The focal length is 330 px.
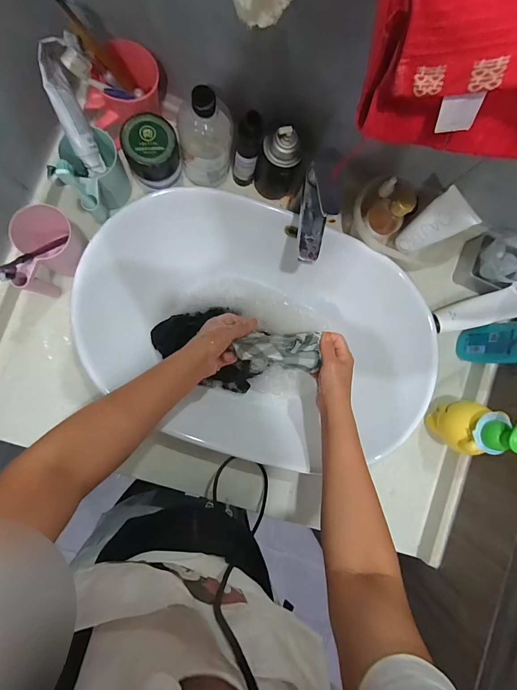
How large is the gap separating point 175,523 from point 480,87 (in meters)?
0.55

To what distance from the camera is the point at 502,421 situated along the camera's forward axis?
48.1cm

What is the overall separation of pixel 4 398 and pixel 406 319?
662mm

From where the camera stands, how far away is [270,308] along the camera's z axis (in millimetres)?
633

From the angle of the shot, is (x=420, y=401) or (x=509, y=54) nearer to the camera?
(x=509, y=54)

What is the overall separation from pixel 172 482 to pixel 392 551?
13.72 inches

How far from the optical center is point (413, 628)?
297mm

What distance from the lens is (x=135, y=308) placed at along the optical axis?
54.5cm

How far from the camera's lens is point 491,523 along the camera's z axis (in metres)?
0.49

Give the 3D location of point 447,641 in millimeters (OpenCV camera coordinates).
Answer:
(282, 441, 488)

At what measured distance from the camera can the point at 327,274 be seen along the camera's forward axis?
61.4 cm

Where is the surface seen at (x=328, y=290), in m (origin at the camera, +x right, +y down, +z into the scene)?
(0.132, -0.103, 0.621)

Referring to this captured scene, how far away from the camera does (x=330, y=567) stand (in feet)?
1.24

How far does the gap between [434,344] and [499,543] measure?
29.9cm

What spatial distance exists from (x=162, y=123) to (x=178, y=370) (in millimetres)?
342

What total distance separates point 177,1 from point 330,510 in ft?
2.14

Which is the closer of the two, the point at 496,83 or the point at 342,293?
the point at 496,83

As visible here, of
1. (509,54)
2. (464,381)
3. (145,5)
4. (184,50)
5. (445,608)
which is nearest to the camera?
(509,54)

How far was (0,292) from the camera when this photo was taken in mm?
478

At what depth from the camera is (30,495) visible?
283mm

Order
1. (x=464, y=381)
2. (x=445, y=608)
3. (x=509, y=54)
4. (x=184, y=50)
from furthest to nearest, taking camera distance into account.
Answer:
(x=464, y=381) → (x=445, y=608) → (x=184, y=50) → (x=509, y=54)

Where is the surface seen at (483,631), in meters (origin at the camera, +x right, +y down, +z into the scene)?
(0.309, 0.393, 0.449)
